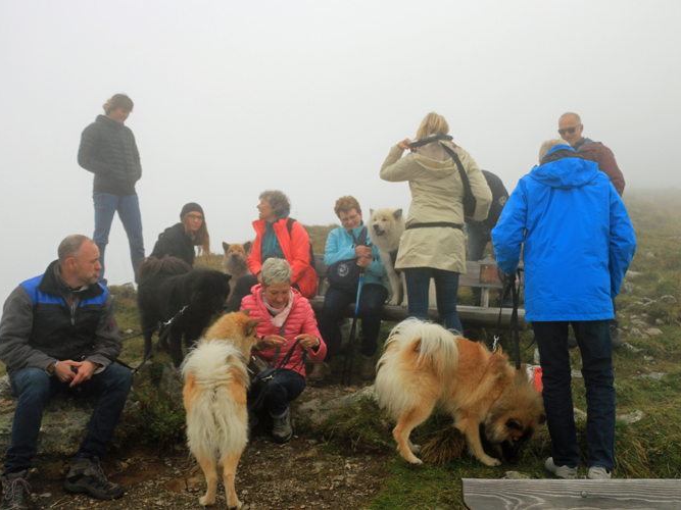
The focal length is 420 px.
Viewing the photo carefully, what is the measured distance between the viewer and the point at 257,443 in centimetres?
333

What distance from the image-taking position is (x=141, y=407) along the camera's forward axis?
3454 millimetres

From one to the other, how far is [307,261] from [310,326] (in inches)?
51.2

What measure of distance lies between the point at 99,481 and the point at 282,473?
1.16 m

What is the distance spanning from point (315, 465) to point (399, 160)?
2.61 m

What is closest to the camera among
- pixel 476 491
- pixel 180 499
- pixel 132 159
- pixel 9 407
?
pixel 476 491

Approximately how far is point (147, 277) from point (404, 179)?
120 inches

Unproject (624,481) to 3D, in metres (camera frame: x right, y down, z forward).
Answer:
(0.93, 0.74, 1.37)

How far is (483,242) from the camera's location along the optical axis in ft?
18.2

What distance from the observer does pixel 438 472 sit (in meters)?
2.75

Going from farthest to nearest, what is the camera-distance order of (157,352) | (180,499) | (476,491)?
(157,352)
(180,499)
(476,491)

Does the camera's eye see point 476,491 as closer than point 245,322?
Yes

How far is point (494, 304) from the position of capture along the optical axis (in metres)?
5.96

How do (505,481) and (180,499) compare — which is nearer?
(505,481)

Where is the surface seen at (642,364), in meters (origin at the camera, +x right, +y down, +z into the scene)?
(3.41, 1.24, 4.72)

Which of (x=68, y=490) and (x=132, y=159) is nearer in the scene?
(x=68, y=490)

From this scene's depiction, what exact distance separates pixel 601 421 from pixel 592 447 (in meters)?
0.17

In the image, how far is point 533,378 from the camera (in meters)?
3.26

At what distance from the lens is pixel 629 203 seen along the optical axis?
1744 cm

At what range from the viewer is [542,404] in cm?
289

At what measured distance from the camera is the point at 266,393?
312cm

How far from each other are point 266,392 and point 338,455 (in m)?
0.72

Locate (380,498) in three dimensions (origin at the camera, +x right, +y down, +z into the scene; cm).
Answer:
(23, 143, 248)
